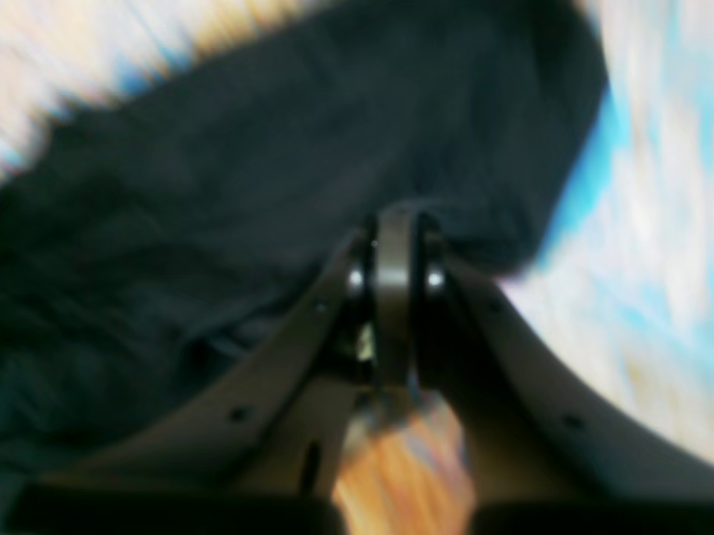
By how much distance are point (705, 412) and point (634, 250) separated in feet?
0.206

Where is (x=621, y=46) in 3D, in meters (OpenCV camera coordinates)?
(0.109, -0.091, 0.156)

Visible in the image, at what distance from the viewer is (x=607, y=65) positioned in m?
0.160

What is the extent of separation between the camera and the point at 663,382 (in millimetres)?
138

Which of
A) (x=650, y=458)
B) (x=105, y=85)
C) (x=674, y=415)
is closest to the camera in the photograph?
(x=650, y=458)

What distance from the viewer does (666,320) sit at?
139 millimetres

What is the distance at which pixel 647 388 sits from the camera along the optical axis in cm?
14.0

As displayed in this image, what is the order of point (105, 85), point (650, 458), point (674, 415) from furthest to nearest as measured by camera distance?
point (105, 85) > point (674, 415) > point (650, 458)

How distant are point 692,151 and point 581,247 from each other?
53 mm

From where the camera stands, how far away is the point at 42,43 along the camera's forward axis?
15.98 inches

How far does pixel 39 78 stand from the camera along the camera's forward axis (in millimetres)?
402

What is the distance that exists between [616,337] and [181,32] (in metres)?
0.337

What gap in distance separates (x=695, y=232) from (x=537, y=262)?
0.057 meters

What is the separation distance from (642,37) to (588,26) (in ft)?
0.078

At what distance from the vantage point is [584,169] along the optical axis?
0.519 feet

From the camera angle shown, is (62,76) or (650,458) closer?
(650,458)

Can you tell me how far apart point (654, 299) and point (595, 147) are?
0.066m

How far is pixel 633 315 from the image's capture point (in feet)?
0.474

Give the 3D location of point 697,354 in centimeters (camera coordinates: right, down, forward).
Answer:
(12.2, 3.1, 13.3)

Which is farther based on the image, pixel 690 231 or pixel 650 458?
pixel 690 231

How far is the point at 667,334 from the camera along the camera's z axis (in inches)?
5.42

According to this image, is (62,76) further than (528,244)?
Yes

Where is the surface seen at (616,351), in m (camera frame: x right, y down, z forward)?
(0.100, 0.032, 0.146)
